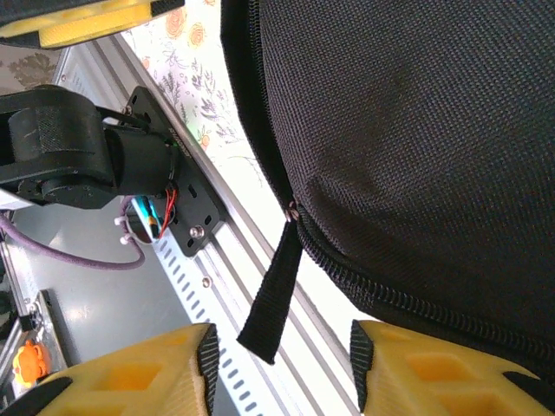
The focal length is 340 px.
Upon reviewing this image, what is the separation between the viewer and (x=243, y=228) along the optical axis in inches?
12.02

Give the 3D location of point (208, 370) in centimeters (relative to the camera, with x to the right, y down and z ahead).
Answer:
(-1.7, 4.0, 8.2)

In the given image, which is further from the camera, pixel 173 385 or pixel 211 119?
pixel 211 119

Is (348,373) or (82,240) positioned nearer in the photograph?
(348,373)

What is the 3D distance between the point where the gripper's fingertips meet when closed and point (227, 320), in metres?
0.244

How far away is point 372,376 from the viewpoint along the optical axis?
0.074m

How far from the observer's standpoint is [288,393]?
0.920 feet

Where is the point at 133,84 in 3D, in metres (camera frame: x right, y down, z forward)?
(-0.176, -0.148, 0.403)

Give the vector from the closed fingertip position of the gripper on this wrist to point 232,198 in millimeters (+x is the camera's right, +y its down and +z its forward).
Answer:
(-44, -44, 218)

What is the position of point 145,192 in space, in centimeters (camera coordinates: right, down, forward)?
(-13.4, -1.5, 33.5)

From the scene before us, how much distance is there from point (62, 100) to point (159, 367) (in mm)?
254

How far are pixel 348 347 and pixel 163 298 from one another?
22.7 centimetres

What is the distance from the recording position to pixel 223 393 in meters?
0.331

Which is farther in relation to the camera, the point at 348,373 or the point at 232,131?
the point at 232,131

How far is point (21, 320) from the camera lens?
0.605 meters

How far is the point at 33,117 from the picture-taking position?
0.239 meters

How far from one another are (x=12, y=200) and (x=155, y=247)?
157 millimetres

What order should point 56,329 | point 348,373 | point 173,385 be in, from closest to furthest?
point 173,385 < point 348,373 < point 56,329

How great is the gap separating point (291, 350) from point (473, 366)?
229 mm

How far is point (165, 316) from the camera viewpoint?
1.259ft

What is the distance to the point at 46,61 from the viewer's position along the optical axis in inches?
20.33

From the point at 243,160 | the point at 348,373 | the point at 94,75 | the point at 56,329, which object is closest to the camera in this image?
the point at 348,373

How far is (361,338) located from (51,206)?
0.630m

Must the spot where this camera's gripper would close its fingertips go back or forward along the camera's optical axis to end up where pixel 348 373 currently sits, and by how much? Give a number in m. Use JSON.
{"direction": "forward", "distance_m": 0.154}

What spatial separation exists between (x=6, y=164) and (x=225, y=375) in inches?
10.04

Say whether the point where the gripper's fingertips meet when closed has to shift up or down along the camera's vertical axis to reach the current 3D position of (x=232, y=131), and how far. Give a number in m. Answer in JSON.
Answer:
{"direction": "up", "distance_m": 0.105}

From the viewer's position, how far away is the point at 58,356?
540mm
